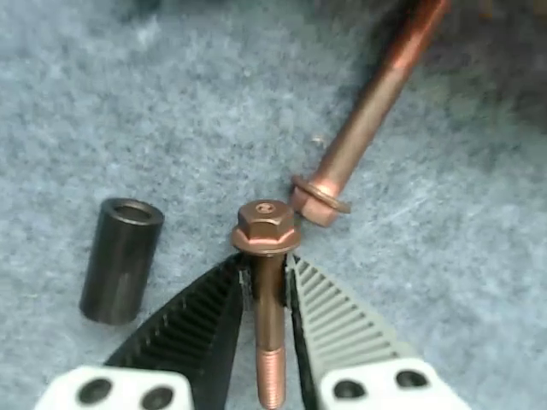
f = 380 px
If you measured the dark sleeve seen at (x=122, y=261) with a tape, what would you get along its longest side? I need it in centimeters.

3.7 cm.

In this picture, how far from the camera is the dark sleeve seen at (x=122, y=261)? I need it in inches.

4.3 in.

